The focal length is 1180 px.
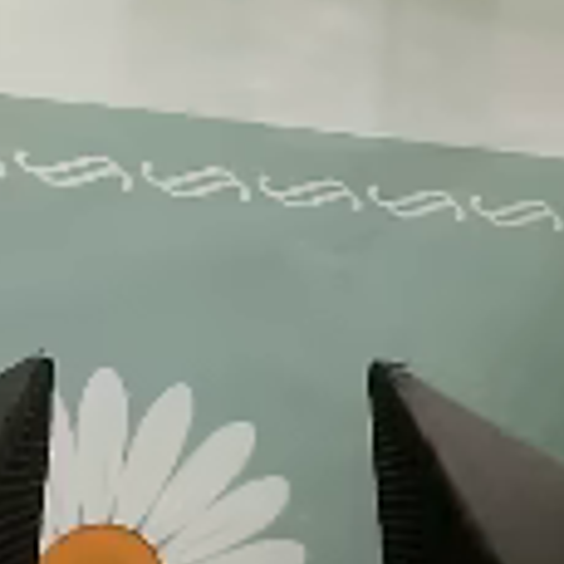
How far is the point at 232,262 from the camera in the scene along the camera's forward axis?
33.3 centimetres

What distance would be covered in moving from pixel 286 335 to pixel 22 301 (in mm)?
76

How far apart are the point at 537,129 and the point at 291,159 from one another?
0.084 meters

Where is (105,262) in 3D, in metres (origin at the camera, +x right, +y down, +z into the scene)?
(-0.048, -0.005, 0.319)

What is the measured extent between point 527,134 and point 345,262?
75 millimetres

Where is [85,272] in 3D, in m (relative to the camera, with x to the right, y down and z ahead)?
(-0.053, -0.003, 0.317)

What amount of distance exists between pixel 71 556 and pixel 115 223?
3.52 inches

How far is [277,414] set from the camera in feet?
1.102

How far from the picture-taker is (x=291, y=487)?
33.6 cm

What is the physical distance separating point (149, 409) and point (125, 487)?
0.072 ft

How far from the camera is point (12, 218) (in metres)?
0.310

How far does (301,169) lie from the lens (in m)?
0.342

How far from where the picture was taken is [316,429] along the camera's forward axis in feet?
1.116

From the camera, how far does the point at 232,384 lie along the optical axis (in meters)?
0.331

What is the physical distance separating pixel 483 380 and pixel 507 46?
104 millimetres

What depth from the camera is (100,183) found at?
1.048 feet

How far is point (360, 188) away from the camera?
34.8 centimetres

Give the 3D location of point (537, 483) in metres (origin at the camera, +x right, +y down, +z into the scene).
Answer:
(0.019, 0.015, 0.090)
